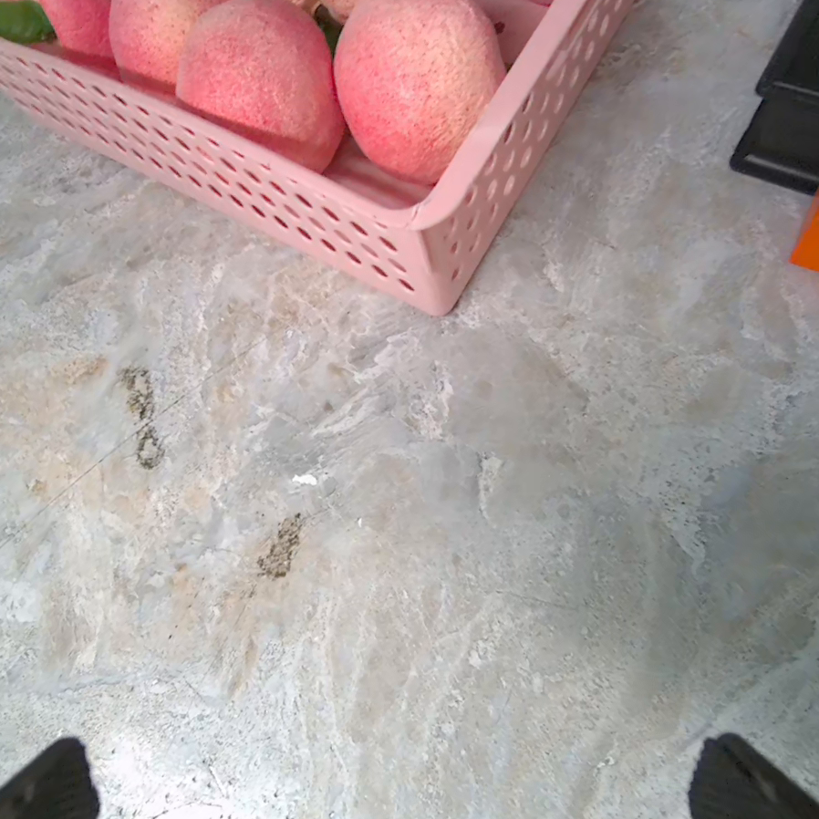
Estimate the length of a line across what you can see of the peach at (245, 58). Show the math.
True size ≈ 6.7 cm
Opposite edges: (191, 31), (337, 104)
Size in the image = √((337 − 191)² + (104 − 31)²) = 163 px
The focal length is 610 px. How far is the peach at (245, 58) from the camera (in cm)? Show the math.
Depth = focal length × true size / size in the image = 610 × 6.7 / 163 = 25.1 cm
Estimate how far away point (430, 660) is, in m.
0.24
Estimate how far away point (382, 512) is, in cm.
25.8
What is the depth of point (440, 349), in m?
0.28
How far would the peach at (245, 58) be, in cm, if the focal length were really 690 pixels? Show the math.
Depth = focal length × true size / size in the image = 690 × 6.7 / 163 = 28.4 cm
